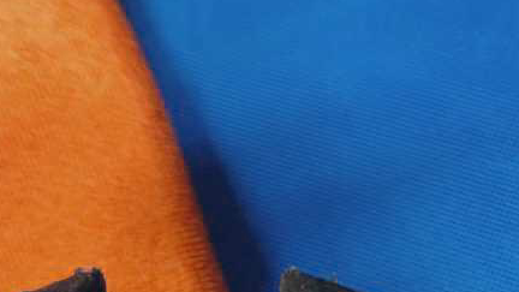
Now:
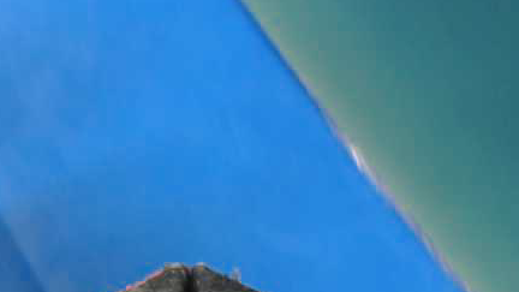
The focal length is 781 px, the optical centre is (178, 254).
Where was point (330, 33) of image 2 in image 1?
out of view
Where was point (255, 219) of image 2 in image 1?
out of view
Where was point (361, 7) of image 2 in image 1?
out of view
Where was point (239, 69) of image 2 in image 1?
out of view
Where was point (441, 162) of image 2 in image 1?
out of view
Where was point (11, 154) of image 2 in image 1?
out of view
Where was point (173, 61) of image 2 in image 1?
out of view
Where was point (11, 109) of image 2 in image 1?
out of view
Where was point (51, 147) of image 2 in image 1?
out of view
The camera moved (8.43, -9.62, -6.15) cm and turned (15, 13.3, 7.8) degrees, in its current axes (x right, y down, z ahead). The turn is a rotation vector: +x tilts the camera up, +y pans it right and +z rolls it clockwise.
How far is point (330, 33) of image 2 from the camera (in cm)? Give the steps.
Match in image 1: out of view, so can't triangulate
Estimated depth ≈ 42.0 cm
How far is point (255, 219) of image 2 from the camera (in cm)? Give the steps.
Match in image 1: out of view, so can't triangulate
Estimated depth ≈ 37.0 cm
